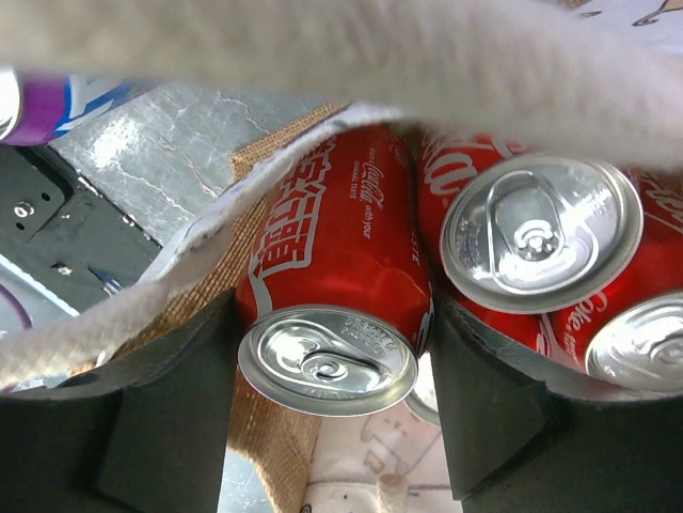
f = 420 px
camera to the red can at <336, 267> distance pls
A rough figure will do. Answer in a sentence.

The distance from the camera to the red can at <336, 267> is 0.11 m.

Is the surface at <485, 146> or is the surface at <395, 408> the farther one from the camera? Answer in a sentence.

For the surface at <485, 146> versus the surface at <395, 408>, the deeper object is the surface at <395, 408>.

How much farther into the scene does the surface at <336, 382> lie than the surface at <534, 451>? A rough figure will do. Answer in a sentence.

Taking the surface at <534, 451> as the reference, the surface at <336, 382> is farther away by 0.07 m.

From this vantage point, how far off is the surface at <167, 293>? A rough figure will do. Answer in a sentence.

In this image, the depth of the surface at <167, 293> is roughly 0.11 m.

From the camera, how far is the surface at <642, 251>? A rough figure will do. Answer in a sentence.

The z-distance from the camera to the surface at <642, 251> is 0.13 m.

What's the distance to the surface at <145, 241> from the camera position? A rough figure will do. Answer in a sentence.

In this image, the depth of the surface at <145, 241> is roughly 0.29 m.

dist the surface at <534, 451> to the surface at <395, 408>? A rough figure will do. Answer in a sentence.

A straight line from the surface at <534, 451> to the surface at <395, 408> would be 0.15 m long.

